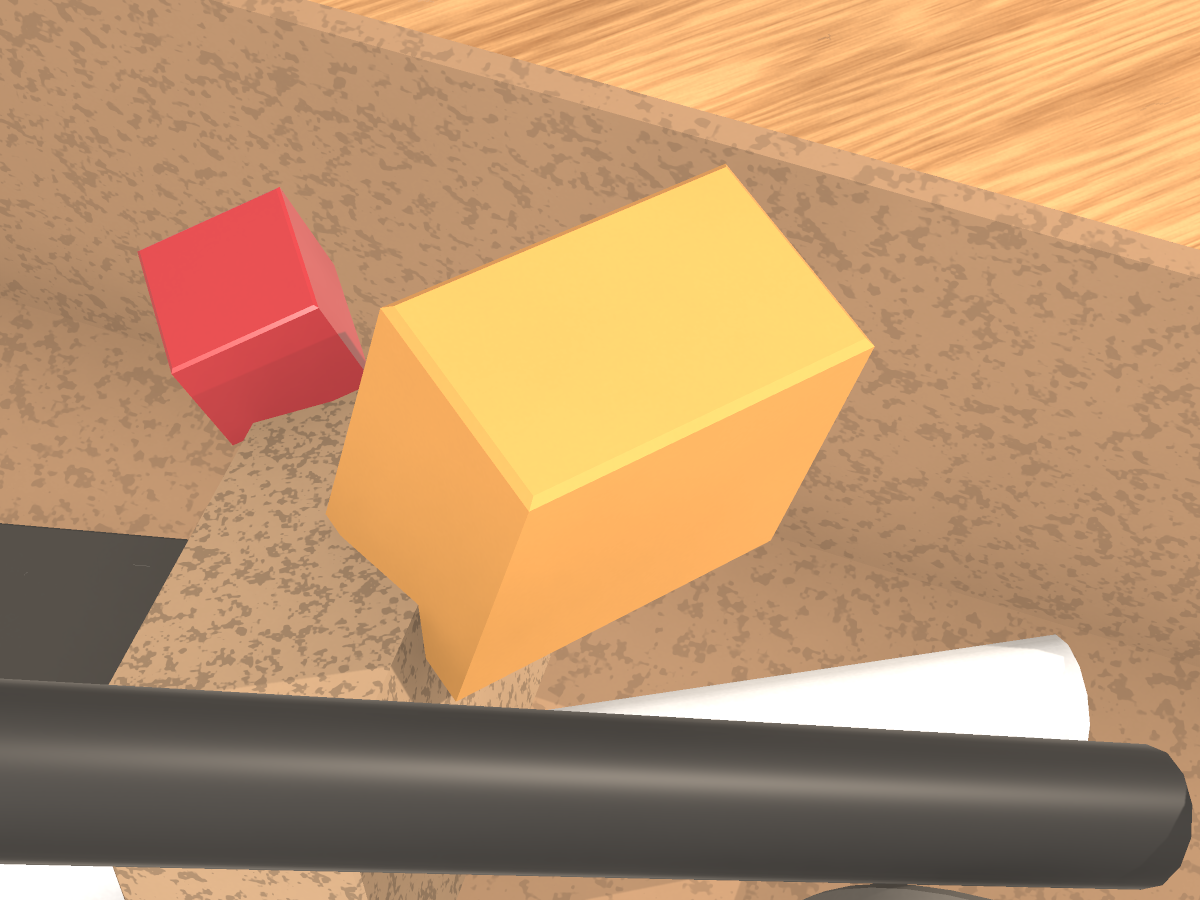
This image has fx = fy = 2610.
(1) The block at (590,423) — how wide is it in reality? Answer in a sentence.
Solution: Measured across, the block at (590,423) comes to 9.0 cm.
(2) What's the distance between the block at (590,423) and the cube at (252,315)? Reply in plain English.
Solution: Straight-line distance, the block at (590,423) to the cube at (252,315): 8.3 cm.
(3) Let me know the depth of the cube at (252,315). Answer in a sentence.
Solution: Along the camera's viewing axis, the cube at (252,315) is 44.2 cm out.
